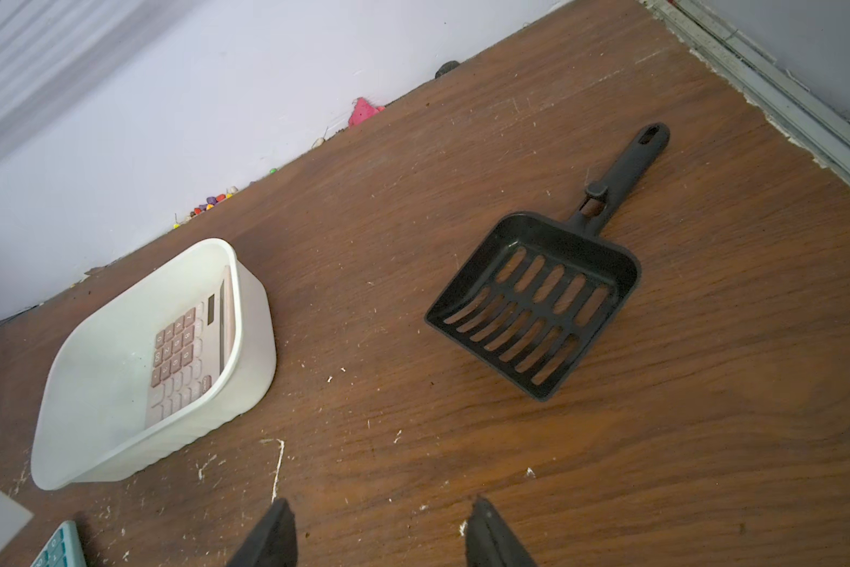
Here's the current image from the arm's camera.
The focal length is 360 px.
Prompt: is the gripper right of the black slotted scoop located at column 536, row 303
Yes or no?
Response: No.

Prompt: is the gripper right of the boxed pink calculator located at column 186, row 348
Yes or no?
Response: Yes.

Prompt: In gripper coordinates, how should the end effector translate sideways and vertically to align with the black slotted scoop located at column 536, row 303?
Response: Right 11.4 centimeters, then down 2.3 centimeters.

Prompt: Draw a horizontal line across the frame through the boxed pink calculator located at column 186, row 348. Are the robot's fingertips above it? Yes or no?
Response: No.

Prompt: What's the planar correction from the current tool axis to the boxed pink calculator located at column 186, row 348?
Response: Left 19.6 centimeters, then down 10.5 centimeters.

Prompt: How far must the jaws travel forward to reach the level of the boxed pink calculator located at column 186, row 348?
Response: Approximately 25.2 centimeters.

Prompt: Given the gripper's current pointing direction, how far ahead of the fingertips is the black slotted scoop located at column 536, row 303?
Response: Approximately 17.9 centimeters.

